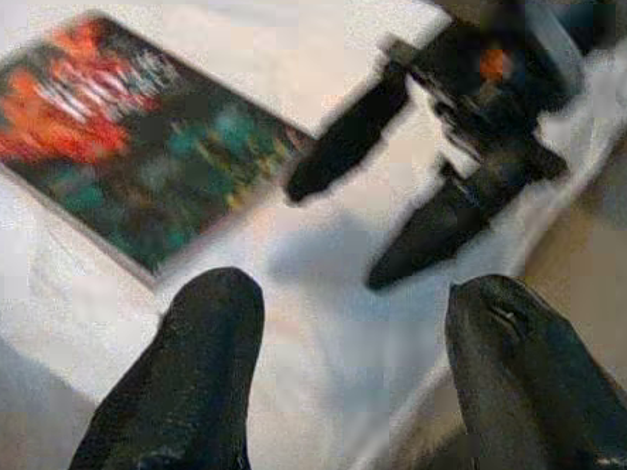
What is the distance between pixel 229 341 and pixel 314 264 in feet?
0.840

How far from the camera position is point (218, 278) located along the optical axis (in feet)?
0.310

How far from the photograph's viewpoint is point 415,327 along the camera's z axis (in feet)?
1.187

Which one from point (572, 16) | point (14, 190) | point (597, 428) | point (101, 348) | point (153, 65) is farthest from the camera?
point (153, 65)

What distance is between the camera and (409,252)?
0.233 metres

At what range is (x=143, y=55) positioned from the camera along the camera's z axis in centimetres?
40.9

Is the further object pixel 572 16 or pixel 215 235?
pixel 215 235

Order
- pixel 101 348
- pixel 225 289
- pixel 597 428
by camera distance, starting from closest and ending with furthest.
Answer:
1. pixel 597 428
2. pixel 225 289
3. pixel 101 348

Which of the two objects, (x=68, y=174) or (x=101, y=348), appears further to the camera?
(x=68, y=174)

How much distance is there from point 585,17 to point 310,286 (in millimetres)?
184

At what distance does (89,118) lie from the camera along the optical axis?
1.187 ft

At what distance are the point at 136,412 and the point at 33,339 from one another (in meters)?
0.237

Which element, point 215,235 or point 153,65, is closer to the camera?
point 215,235

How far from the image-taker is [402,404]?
354 mm

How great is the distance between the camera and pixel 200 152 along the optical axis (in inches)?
14.06

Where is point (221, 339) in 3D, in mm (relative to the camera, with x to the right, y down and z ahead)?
(-12, 14, 77)

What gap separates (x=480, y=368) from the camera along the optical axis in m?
0.085

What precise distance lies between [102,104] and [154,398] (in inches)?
13.47

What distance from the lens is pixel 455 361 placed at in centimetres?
10.2

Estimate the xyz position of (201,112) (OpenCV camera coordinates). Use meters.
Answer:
(-0.074, -0.080, 0.380)

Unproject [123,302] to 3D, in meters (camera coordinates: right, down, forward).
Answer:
(-0.097, 0.035, 0.292)

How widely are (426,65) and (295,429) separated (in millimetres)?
183

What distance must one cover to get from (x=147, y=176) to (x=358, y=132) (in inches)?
5.18
